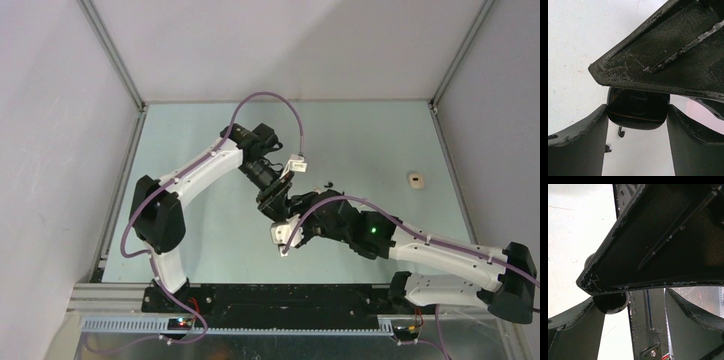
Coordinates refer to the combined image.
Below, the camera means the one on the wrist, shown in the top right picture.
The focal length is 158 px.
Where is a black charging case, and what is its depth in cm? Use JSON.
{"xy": [637, 117], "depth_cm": 13.1}
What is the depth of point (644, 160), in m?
0.524
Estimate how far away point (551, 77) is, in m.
0.261
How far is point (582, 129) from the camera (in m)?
0.085
